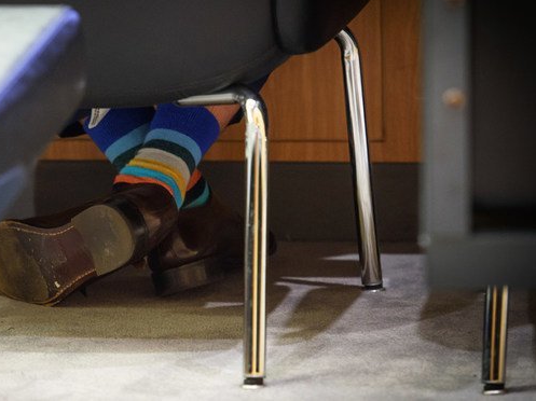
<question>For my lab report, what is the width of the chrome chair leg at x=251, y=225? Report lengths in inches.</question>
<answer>For the chrome chair leg at x=251, y=225, the width is 0.8 in.</answer>
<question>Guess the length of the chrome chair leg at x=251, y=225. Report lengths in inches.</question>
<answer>The physical length of the chrome chair leg at x=251, y=225 comes to roughly 12.9 in.</answer>
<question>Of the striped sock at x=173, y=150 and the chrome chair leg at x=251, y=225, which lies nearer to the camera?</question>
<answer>Measured from the camera, the closer of the striped sock at x=173, y=150 and the chrome chair leg at x=251, y=225 is the chrome chair leg.</answer>
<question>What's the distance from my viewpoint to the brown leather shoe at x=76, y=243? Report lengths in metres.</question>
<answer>Relative to the camera, the brown leather shoe at x=76, y=243 sits at a depth of 2.074 m.</answer>
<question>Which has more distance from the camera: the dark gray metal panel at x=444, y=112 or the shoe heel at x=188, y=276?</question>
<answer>Between the shoe heel at x=188, y=276 and the dark gray metal panel at x=444, y=112, the greater distance from the camera belongs to the shoe heel.</answer>
